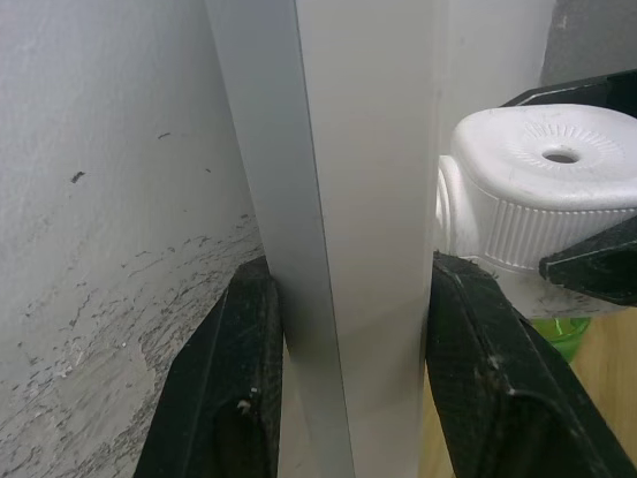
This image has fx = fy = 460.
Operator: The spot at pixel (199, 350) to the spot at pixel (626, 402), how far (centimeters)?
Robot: 43.1 centimeters
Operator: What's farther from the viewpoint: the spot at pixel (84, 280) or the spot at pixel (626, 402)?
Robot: the spot at pixel (626, 402)
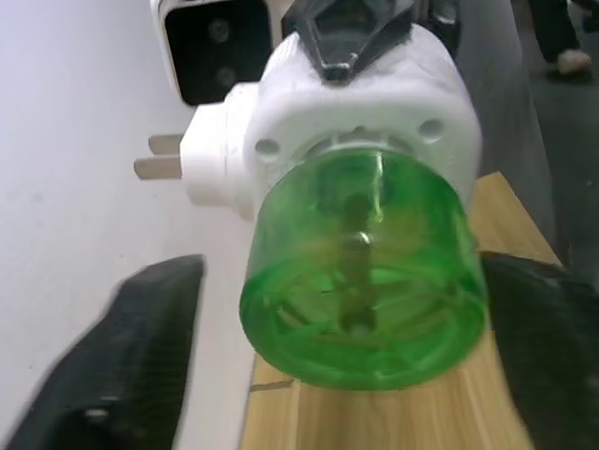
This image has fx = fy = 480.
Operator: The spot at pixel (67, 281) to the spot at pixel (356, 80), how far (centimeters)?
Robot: 34.5 centimeters
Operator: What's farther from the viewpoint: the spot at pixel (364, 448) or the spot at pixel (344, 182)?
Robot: the spot at pixel (364, 448)
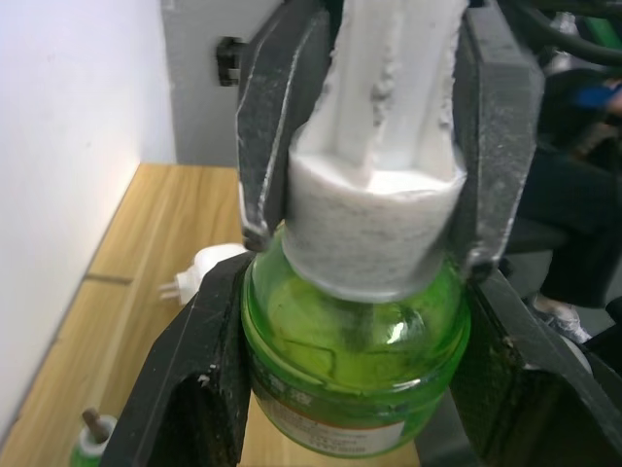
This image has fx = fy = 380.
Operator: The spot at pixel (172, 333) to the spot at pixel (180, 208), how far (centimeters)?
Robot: 41.4 centimeters
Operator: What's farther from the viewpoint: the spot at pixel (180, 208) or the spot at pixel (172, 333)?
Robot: the spot at pixel (180, 208)
